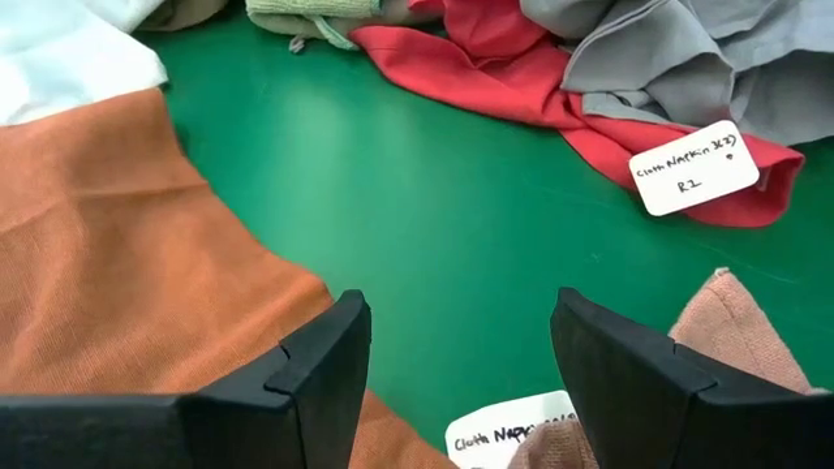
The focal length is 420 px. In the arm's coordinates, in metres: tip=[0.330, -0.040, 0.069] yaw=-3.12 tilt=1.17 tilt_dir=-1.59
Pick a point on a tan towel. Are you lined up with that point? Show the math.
Tan towel: at (722, 326)
Where the gripper would land, going straight down: (430, 421)
Error right in the image ≈ 0.127 m
Error up in the image ≈ 0.040 m
Image right, in the arm's axes = (cos(yaw), sin(yaw)) = (cos(-3.12), sin(-3.12)) = (-1.000, -0.022)
Image up, in the arm's axes = (-sin(yaw), cos(yaw)) = (0.022, -1.000)
Move = error right * image right + error up * image up = 0.127 * (-1.000, -0.022) + 0.040 * (0.022, -1.000) = (-0.126, -0.043) m
New position = tip + move = (0.330, -0.040) + (-0.126, -0.043) = (0.204, -0.083) m
Distance to move = sqrt((-0.126)^2 + (-0.043)^2) = 0.133 m
Lined up (within 0.02 m)? 0.133 >= 0.02, so no
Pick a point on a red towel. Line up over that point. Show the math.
Red towel: at (490, 71)
Where the gripper would land, going straight down: (430, 421)
Error right in the image ≈ 0.038 m
Error up in the image ≈ 0.213 m
Image right, in the arm's axes = (cos(yaw), sin(yaw)) = (cos(-3.12), sin(-3.12)) = (-1.000, -0.022)
Image up, in the arm's axes = (-sin(yaw), cos(yaw)) = (0.022, -1.000)
Move = error right * image right + error up * image up = 0.038 * (-1.000, -0.022) + 0.213 * (0.022, -1.000) = (-0.033, -0.214) m
New position = tip + move = (0.330, -0.040) + (-0.033, -0.214) = (0.297, -0.254) m
Distance to move = sqrt((-0.033)^2 + (-0.214)^2) = 0.217 m
Lined up to begin with (within 0.02 m)? 0.217 >= 0.02, so no
